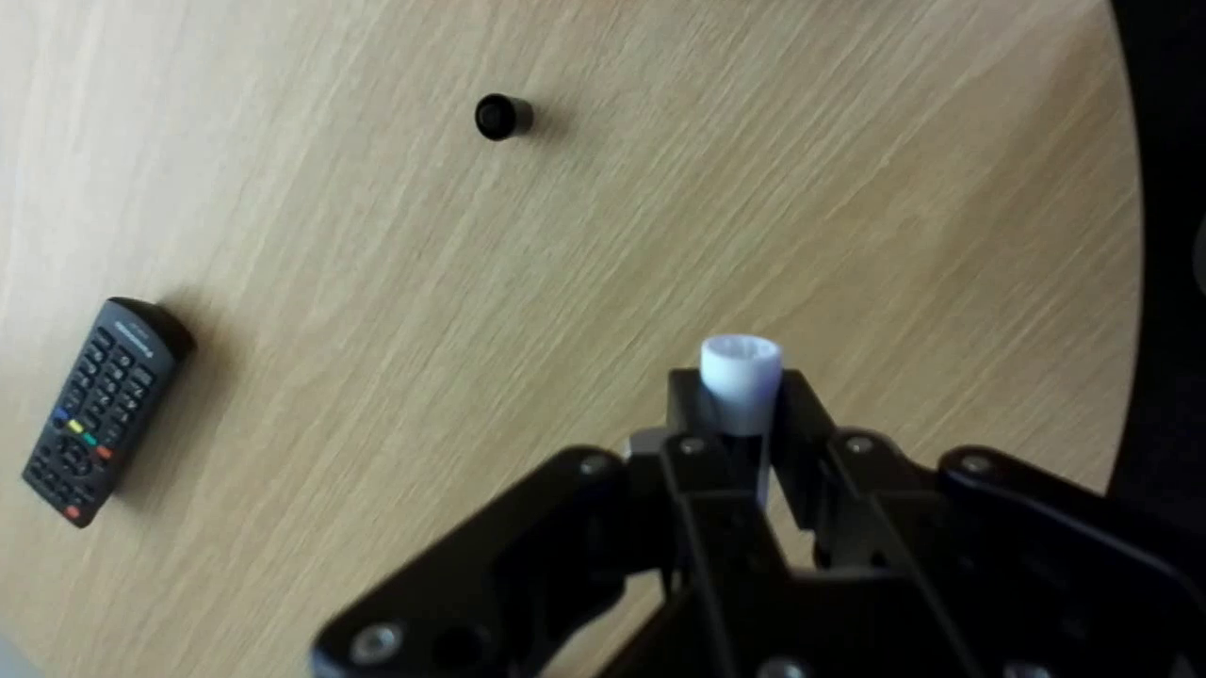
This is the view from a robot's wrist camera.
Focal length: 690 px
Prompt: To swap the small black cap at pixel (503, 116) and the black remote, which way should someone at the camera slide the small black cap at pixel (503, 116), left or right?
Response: Left.

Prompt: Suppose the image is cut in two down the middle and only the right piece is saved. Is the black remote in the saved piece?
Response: No.

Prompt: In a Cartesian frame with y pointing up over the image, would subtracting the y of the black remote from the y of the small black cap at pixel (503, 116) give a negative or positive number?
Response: Positive.

